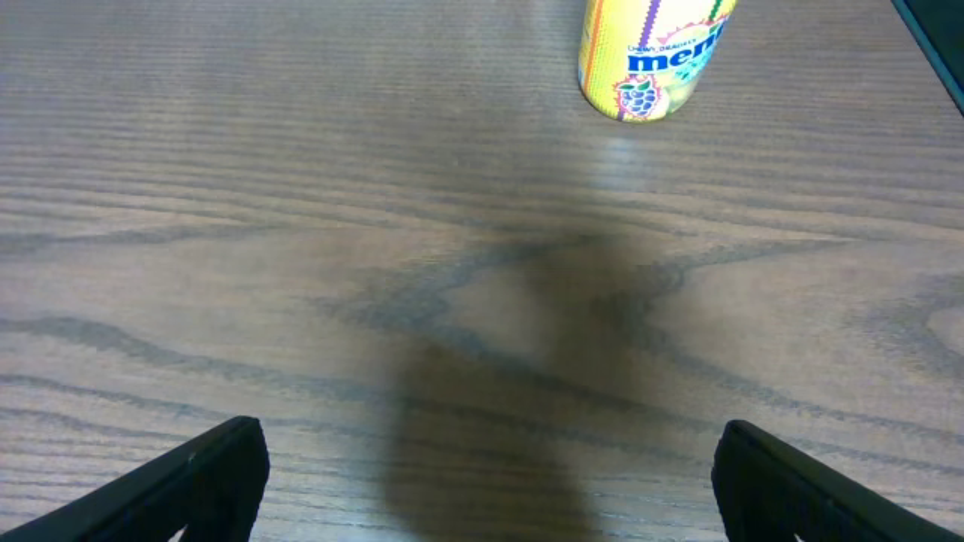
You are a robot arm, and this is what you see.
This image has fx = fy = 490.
[request] How far must the fingertips go to be at the yellow can?
(a) 32.4 cm
(b) 123.8 cm
(c) 63.3 cm
(d) 16.6 cm
[reply] d
